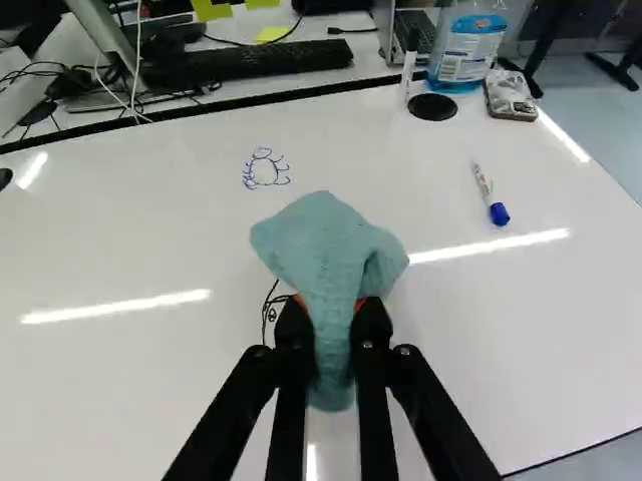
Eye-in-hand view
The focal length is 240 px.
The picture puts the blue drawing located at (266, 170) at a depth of 15.1 inches.
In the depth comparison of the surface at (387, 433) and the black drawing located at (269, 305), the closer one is the surface at (387, 433).
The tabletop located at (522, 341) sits 9.4 inches from the camera.
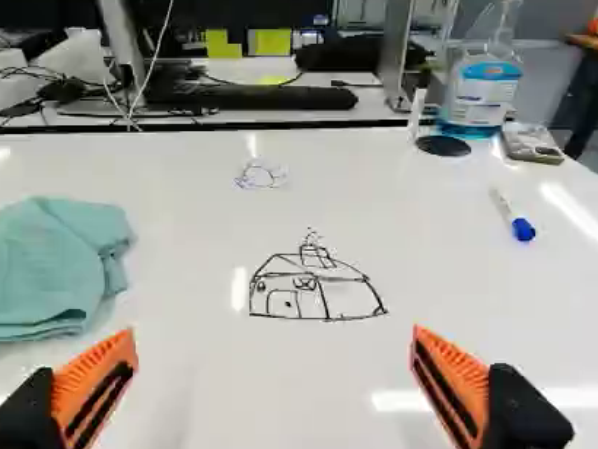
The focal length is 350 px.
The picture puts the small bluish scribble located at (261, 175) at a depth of 20.9 inches.
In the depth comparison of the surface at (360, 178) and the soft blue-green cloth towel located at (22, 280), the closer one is the soft blue-green cloth towel located at (22, 280).
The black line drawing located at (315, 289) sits 13.2 inches from the camera.
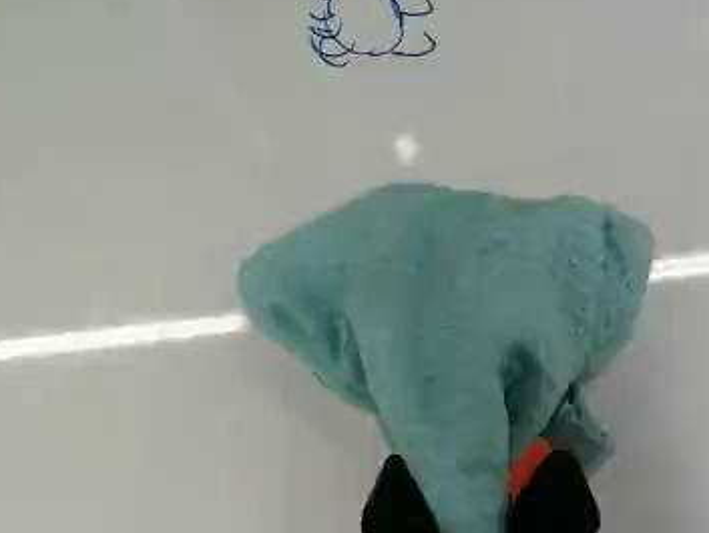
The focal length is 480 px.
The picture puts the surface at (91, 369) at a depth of 10.3 inches.
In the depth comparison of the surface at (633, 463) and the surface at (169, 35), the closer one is the surface at (633, 463).
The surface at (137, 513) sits 8.7 inches from the camera.
